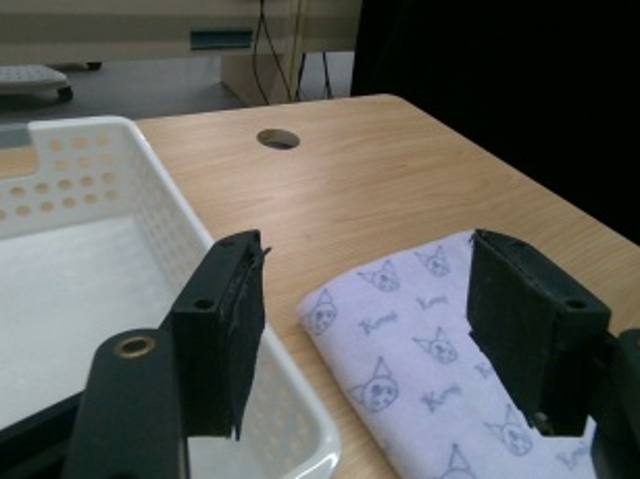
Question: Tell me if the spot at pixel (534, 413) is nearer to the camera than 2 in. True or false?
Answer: False.

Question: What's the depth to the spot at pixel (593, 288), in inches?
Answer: About 15.4 in.

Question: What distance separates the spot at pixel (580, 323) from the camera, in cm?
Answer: About 7.0 cm.

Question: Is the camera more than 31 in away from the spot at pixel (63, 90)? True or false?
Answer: True.

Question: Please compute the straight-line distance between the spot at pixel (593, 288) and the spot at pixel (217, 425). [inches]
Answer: About 16.0 in.

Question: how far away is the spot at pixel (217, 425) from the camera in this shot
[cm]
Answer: About 7.5 cm.

